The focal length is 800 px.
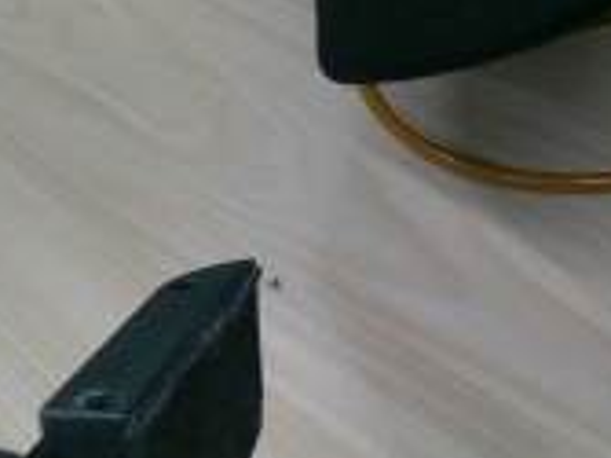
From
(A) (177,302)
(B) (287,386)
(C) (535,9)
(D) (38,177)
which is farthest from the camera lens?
(D) (38,177)

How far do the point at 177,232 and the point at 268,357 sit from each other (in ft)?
0.188

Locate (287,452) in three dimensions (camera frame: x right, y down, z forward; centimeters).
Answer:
(-0.4, 5.3, 19.2)

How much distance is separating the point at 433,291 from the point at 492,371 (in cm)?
2.9

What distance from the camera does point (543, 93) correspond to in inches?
9.85

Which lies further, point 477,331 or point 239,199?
point 239,199

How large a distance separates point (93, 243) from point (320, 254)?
73 mm

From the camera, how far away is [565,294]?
19.9 centimetres

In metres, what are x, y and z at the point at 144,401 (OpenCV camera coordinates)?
(-0.013, 0.014, 0.069)

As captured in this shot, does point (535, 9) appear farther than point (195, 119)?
No

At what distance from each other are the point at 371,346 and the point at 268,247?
0.048m

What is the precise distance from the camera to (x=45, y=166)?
0.936 ft

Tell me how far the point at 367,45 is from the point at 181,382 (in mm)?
100

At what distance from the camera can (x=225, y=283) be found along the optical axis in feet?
0.305

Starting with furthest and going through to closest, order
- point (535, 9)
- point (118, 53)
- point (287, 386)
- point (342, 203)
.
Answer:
point (118, 53) → point (342, 203) → point (287, 386) → point (535, 9)

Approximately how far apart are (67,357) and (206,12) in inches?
6.22

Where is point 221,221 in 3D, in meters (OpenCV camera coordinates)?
(-0.024, -0.002, 0.248)

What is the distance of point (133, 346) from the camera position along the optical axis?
80 mm

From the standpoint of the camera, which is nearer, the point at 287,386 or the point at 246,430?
the point at 246,430

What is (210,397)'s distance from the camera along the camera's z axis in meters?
0.082

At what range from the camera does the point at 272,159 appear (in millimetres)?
261

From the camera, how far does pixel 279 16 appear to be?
1.028 feet

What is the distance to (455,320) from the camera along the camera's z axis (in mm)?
203
